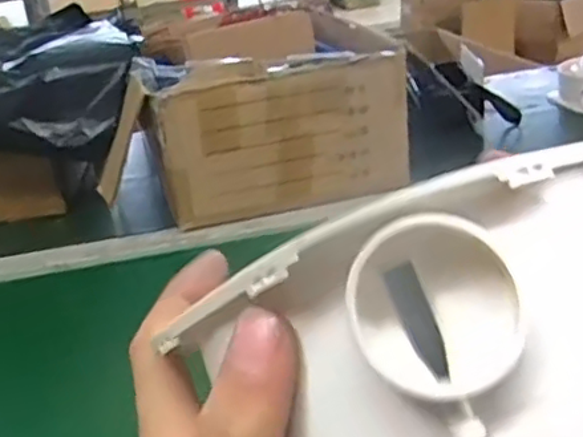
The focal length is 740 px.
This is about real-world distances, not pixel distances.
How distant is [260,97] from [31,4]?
1.79 meters

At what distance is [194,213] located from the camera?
84.3cm

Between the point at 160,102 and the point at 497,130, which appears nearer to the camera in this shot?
the point at 160,102

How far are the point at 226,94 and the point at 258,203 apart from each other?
0.473 feet

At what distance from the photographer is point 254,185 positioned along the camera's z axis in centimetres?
85.2

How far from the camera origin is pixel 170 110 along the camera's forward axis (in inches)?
31.04

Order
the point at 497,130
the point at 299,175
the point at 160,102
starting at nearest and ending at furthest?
the point at 160,102 < the point at 299,175 < the point at 497,130

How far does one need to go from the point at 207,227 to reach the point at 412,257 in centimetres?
69.2

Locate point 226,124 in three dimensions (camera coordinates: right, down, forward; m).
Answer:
(-0.071, -0.102, 0.799)

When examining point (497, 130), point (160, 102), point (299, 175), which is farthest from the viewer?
point (497, 130)

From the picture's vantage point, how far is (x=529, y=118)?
1073 mm

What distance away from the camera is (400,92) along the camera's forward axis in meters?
0.85

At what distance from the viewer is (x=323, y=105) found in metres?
0.84

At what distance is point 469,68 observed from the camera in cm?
112.1

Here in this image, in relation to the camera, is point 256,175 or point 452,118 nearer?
point 256,175

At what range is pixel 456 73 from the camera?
1.11 metres

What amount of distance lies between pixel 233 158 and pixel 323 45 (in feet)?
0.90

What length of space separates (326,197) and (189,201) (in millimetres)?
170

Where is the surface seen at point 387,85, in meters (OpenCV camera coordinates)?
(0.108, -0.150, 0.843)

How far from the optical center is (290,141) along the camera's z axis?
2.783 feet

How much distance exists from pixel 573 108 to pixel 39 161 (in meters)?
0.75

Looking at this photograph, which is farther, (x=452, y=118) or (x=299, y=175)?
(x=452, y=118)

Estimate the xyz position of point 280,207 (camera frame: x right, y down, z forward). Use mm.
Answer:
(-13, -13, 881)
